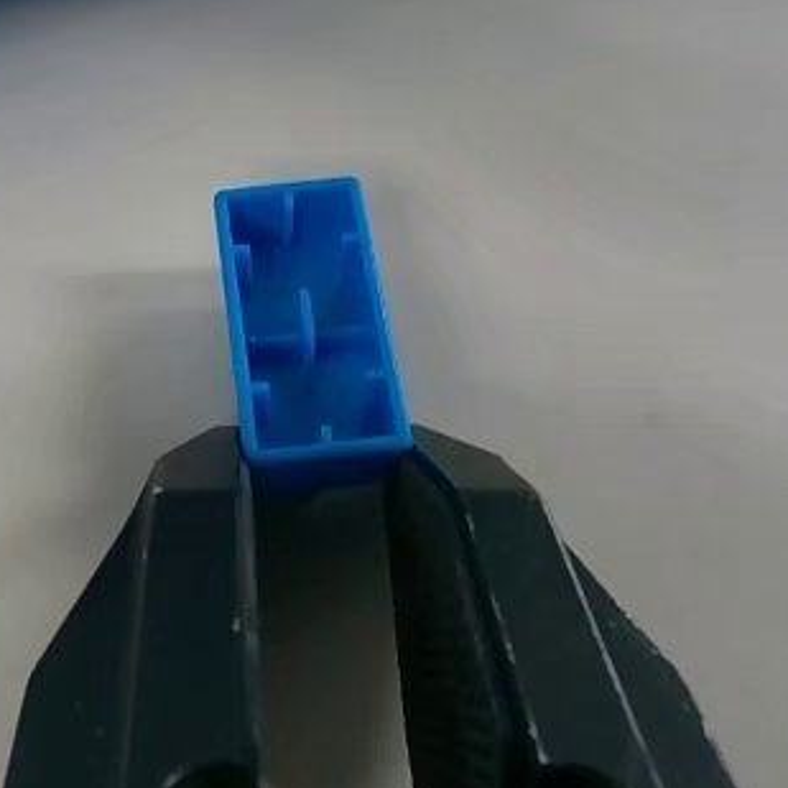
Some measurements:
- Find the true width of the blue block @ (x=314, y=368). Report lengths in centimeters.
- 1.5 centimetres
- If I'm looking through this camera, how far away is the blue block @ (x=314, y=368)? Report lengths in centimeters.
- 9.8 centimetres
